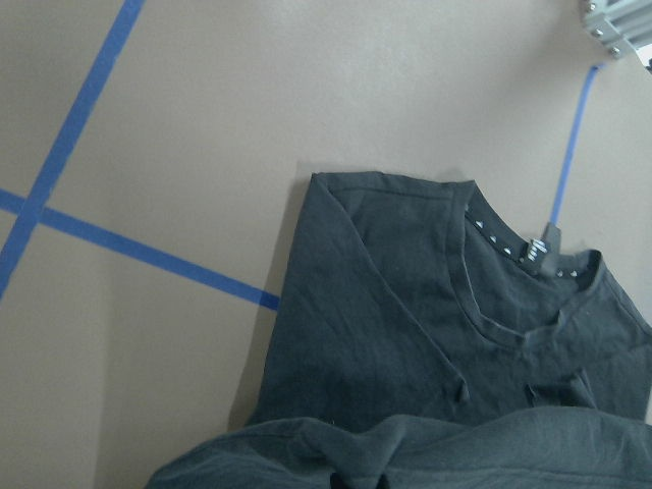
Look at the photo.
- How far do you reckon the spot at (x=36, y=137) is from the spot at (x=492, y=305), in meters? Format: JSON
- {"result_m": 0.301}
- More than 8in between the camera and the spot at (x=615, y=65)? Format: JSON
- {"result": true}
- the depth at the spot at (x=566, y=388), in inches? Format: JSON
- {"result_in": 14.7}
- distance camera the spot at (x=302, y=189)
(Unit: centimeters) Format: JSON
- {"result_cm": 29.1}
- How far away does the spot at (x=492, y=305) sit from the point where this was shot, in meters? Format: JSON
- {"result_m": 0.342}
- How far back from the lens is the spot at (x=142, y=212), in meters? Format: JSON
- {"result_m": 0.253}
